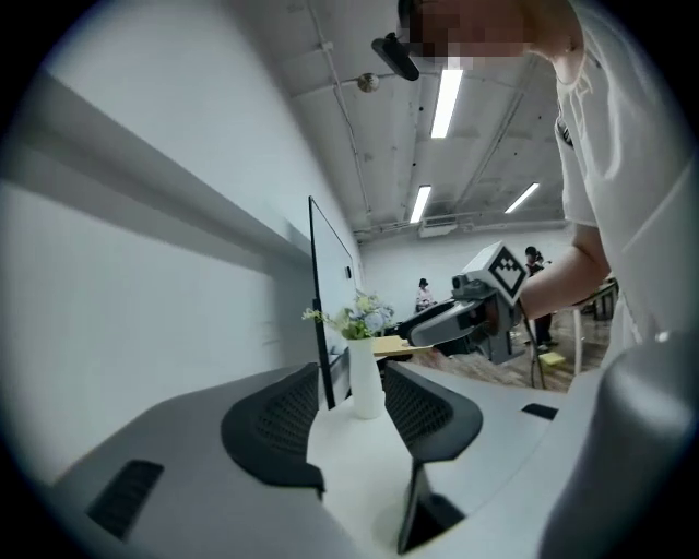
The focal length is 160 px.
closer one? pixel 404,178 / the white vase near 367,384
white vase near 367,384
how far apart the white vase near 367,384 and pixel 374,177
Give it in m.
3.27
What's the camera depth reading for pixel 319,227? Give it in m.
0.94
dist pixel 319,227 to pixel 376,352? Give it in m.
1.03
Which is the far one, pixel 376,352 or pixel 327,233?
pixel 376,352
Determine whether pixel 374,177 is positioned at a distance of less than 6 m from the camera. Reply YES or NO.
YES
distance from camera to pixel 448,201? Give it in m.
3.70
